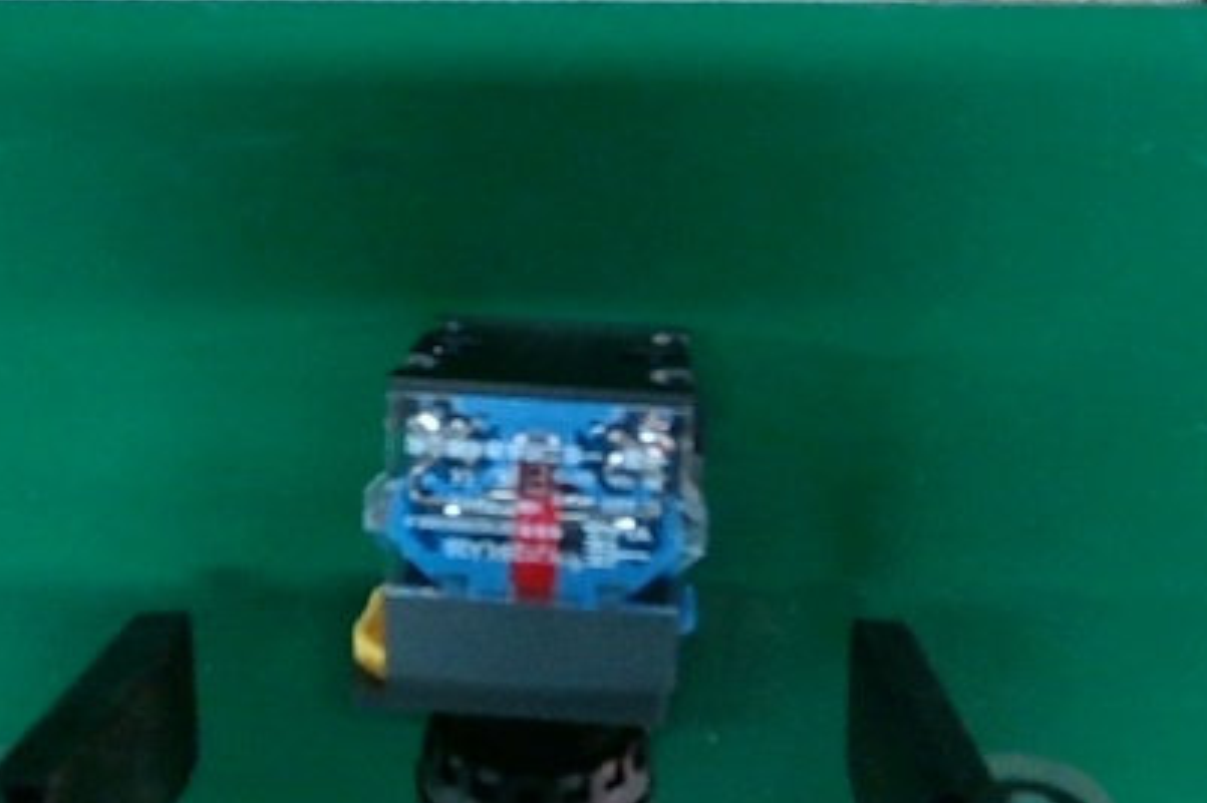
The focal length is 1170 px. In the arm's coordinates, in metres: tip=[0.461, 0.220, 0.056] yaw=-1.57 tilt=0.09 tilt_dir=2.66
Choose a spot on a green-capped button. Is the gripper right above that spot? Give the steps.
Green-capped button: pixel (537, 624)
Going straight down, the gripper lands at: (533, 654)
Error right in the picture ≈ 0.004 m
Error up in the picture ≈ 0.026 m
Picture right, in the arm's axes = (cos(yaw), sin(yaw)) = (cos(-1.57), sin(-1.57)) = (0.001, -1.000)
Picture up, in the arm's axes = (-sin(yaw), cos(yaw)) = (1.000, 0.001)
Move = error right * picture right + error up * picture up = 0.004 * (0.001, -1.000) + 0.026 * (1.000, 0.001) = (0.026, -0.004) m
New position = tip + move = (0.461, 0.220) + (0.026, -0.004) = (0.487, 0.216) m
Distance to move = sqrt(0.026^2 + (-0.004)^2) = 0.026 m
Lined up (within 0.02 m)? 0.026 >= 0.02, so no
